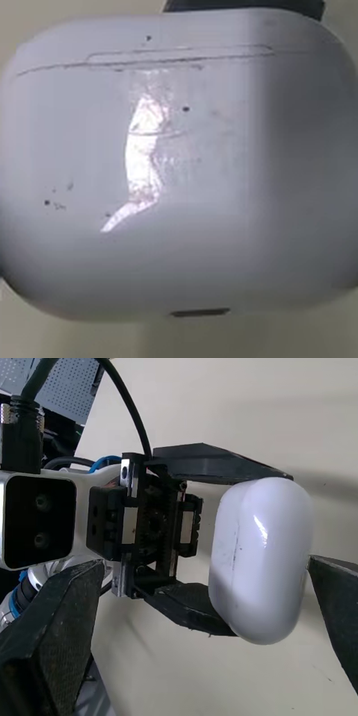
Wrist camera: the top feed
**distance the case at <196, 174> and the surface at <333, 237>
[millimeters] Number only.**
17

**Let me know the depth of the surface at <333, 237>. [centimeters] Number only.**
8.2

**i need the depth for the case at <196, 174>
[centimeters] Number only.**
8.1

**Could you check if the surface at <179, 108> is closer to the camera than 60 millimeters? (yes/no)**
no

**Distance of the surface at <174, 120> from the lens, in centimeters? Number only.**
8.4

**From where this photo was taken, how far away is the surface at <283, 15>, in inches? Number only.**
3.7

